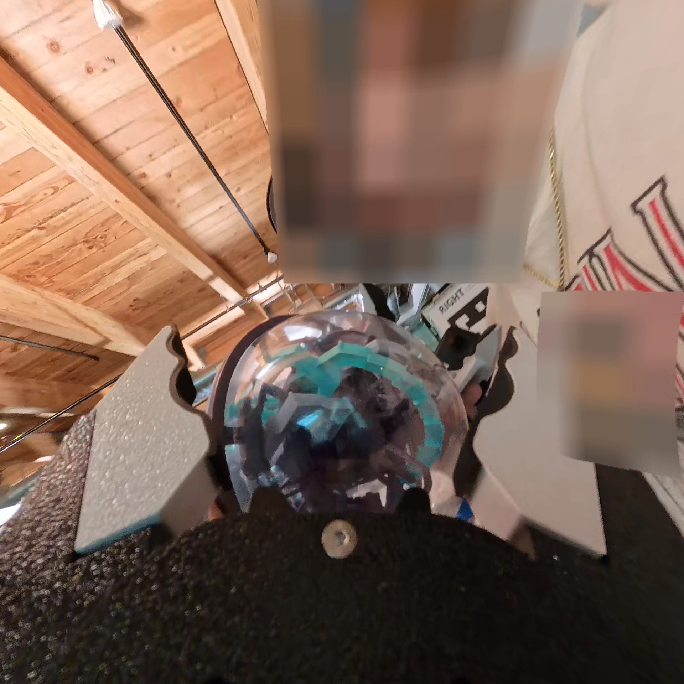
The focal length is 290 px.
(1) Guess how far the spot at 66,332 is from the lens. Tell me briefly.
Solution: Roughly 2.55 m from the viewpoint.
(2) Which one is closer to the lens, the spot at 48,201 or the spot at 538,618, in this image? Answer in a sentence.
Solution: Pretty sure it's the spot at 538,618.
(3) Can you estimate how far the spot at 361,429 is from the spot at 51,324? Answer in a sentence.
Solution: It's about 3.35 m.
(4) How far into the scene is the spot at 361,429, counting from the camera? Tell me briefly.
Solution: Estimated at 0.14 m.
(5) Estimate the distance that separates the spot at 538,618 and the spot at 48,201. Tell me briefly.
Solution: 3.06 m or so.
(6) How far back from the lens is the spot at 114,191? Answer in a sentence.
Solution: Its depth is about 1.84 m.
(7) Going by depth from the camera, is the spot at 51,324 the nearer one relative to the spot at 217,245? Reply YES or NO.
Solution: YES
